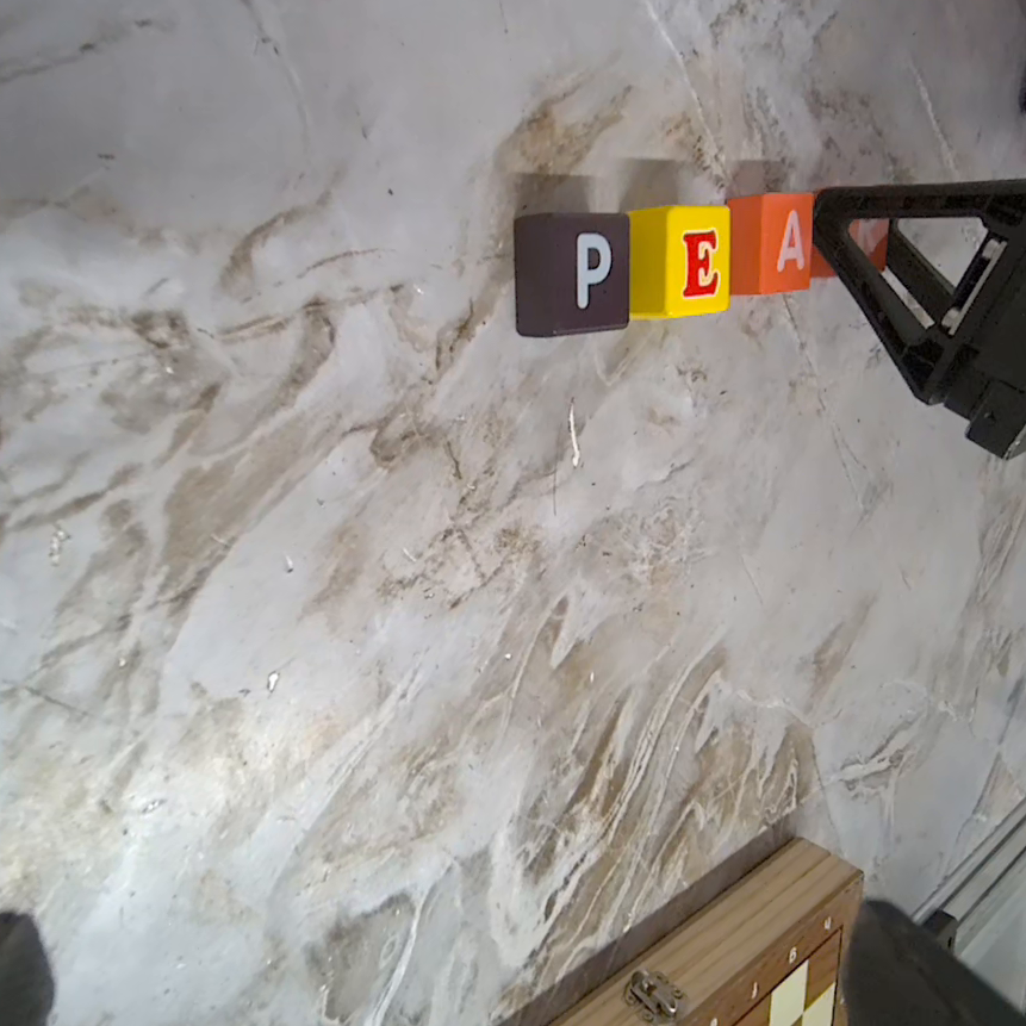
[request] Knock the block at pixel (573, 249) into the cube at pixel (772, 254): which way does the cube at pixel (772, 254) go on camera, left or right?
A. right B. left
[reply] A
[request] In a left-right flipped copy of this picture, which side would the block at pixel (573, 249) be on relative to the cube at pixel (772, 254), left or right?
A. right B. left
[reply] A
